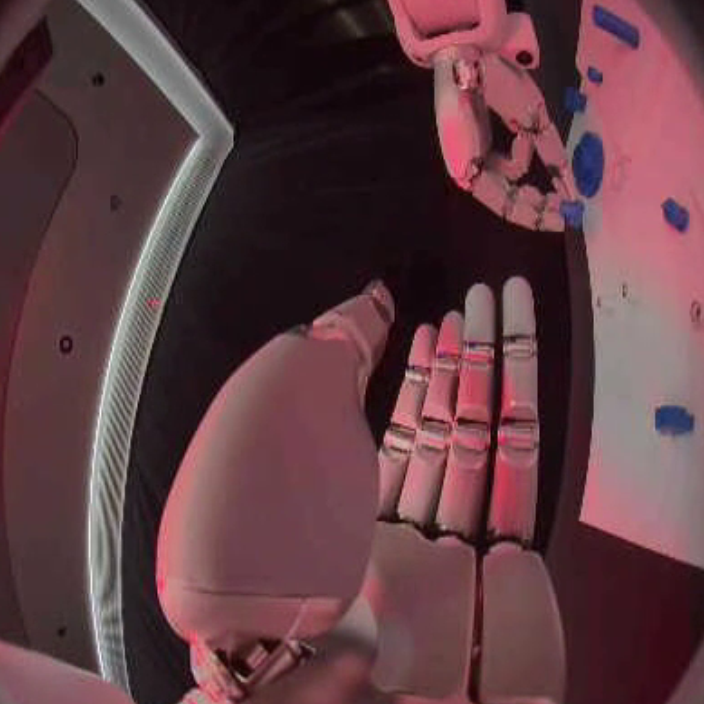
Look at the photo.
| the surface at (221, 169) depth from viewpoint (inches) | 52 |
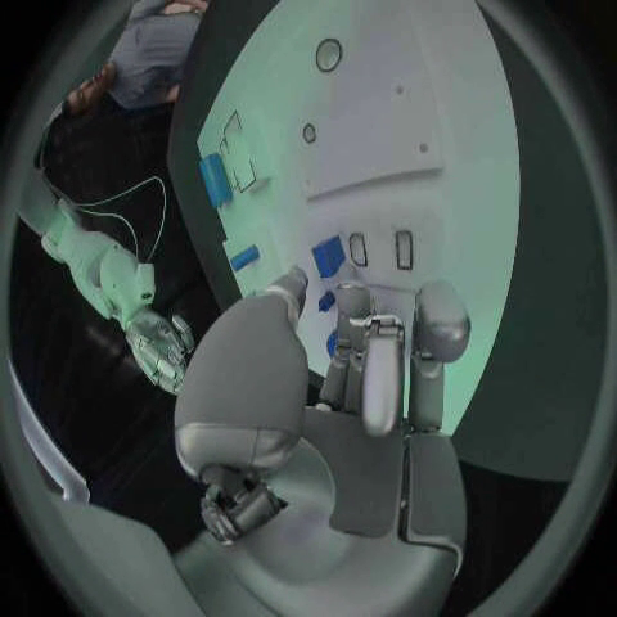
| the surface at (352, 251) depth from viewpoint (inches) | 5 |
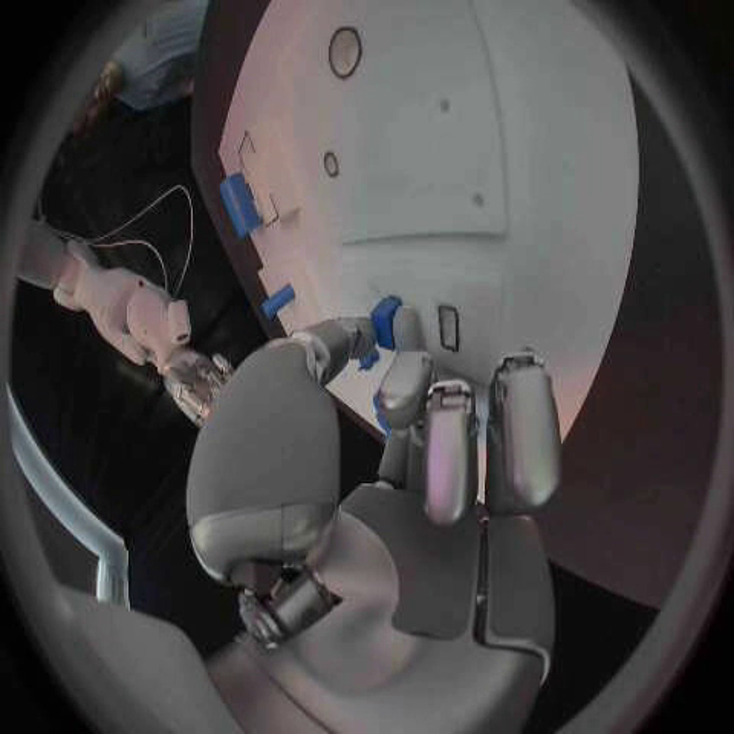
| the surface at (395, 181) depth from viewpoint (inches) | 3 |
